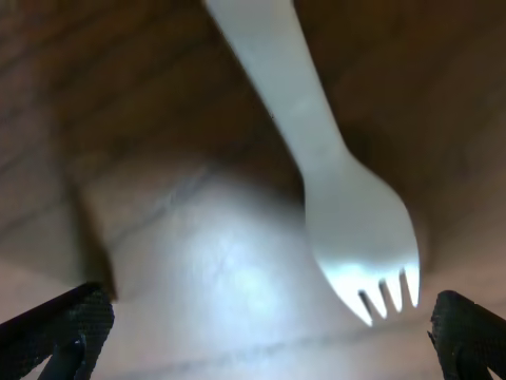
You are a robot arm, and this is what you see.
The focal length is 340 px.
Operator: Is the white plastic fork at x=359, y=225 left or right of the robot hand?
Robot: Right.
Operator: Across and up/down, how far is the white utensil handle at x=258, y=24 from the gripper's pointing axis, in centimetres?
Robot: Left 0.2 cm, up 7.3 cm.
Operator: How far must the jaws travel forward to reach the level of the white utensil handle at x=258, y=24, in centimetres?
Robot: 1.3 cm.
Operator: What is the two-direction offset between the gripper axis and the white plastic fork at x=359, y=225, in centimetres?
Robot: Right 2.6 cm, up 2.1 cm.
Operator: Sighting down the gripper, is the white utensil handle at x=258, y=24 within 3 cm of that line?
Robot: No.
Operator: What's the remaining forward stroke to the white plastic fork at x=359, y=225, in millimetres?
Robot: 13 mm.
